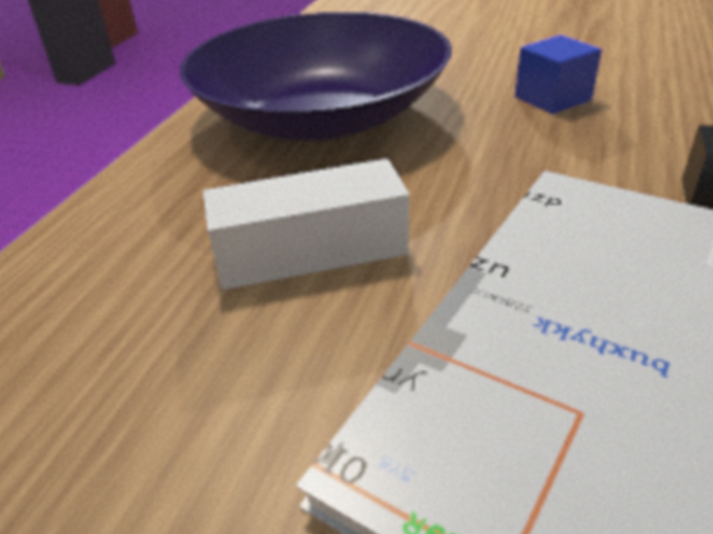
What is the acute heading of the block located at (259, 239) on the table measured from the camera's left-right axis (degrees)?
14 degrees
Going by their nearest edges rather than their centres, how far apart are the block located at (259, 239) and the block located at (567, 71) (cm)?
13.6 centimeters
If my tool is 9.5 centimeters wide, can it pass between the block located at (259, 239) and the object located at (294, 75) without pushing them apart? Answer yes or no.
no
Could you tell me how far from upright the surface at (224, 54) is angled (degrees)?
36 degrees
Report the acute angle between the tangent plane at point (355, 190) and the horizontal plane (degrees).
1 degree
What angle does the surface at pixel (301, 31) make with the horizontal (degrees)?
55 degrees
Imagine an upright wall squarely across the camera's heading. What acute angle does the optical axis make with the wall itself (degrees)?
52 degrees
